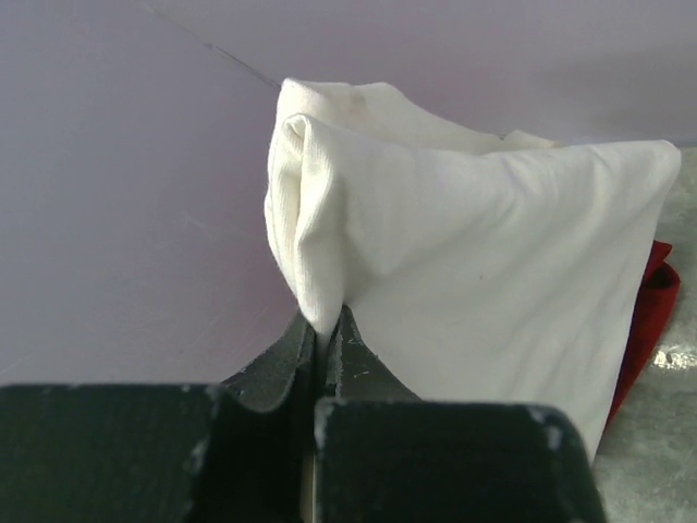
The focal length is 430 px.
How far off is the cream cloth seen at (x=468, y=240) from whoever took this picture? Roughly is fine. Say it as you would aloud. Sixteen centimetres
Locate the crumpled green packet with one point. Not in this picture
